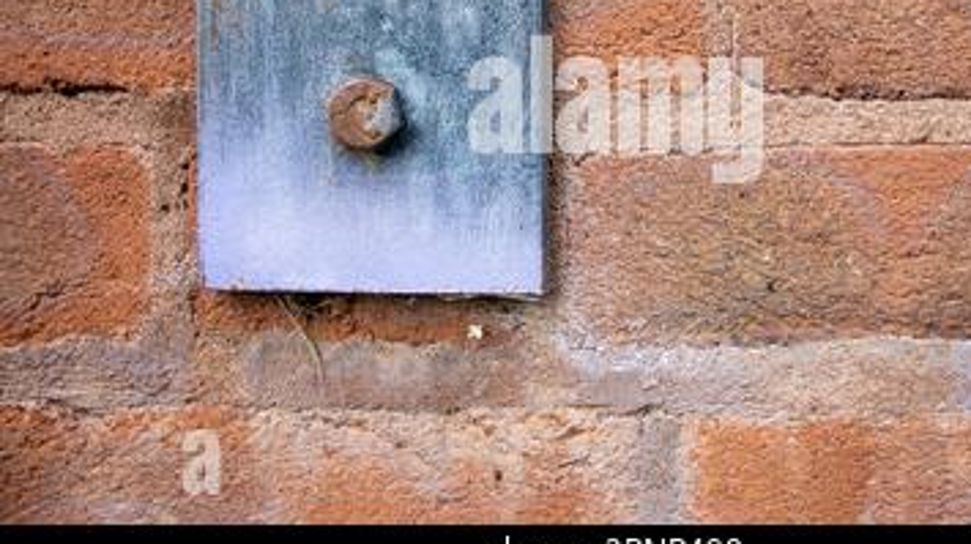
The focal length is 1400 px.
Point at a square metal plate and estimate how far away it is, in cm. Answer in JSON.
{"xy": [332, 42], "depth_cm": 47.4}
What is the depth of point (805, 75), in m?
0.490
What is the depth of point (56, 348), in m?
0.501
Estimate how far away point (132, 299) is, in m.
0.499
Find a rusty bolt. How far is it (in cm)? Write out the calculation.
Location: (365, 113)
Opposite edges: (329, 121), (397, 105)
Span in pixels = sqrt((397 - 329)**2 + (121 - 105)**2) = 70 px
Physical span ~ 2.3 cm
Depth = focal length * physical span / span in pixels = 1400 * 2.3 / 70 = 46.0 cm
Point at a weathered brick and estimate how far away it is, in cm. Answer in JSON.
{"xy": [893, 244], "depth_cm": 49.5}
